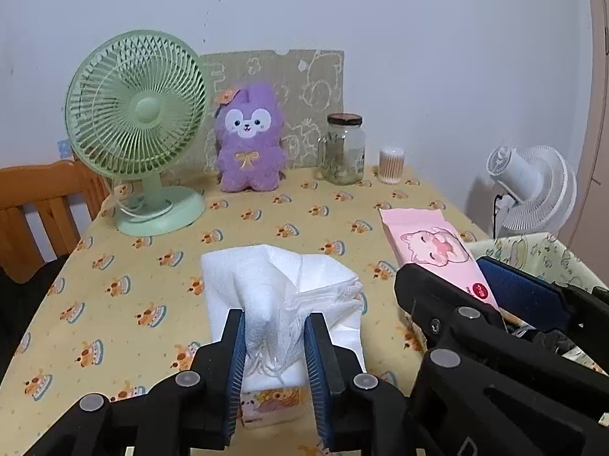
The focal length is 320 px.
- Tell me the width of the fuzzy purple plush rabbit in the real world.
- About 12.6cm, judging by the image.
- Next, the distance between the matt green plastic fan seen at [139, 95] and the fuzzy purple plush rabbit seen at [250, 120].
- Estimated: 26.7cm.
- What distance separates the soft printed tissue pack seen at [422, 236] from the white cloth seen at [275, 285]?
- Roughly 7.3cm in a straight line.
